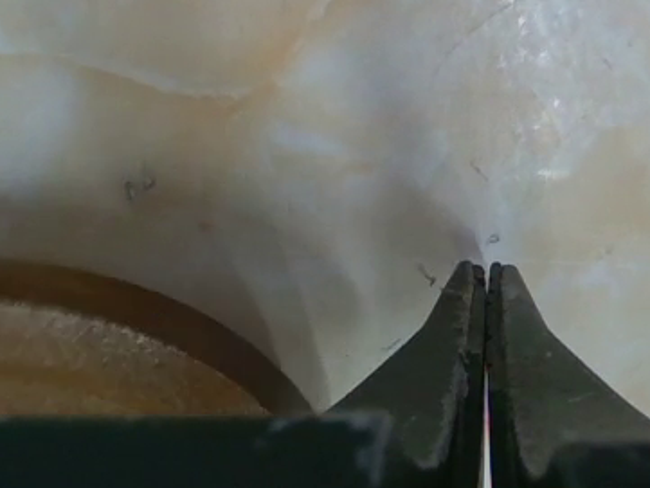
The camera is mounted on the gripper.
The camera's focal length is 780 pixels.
Query: What distance is point (x=328, y=44) from the camera at?
(A) 24 cm (B) 41 cm (C) 14 cm (D) 72 cm
Result: C
Query: What's the depth of point (x=254, y=337) in this frame?
(A) 15 cm (B) 28 cm (C) 51 cm (D) 93 cm
Result: A
Query: How distant is point (x=335, y=207) from point (x=231, y=157)? Round it.
Result: 2 cm
Query: Estimate the distance that separates point (x=568, y=121) and point (x=328, y=44).
(A) 5 cm (B) 3 cm
Result: A
Query: I want to know how far point (x=508, y=184) is from the camera.
(A) 10 cm (B) 23 cm (C) 15 cm
Result: C
Query: What is the distance between the camera and point (x=632, y=198)?
(A) 25 cm (B) 43 cm (C) 15 cm
Result: C
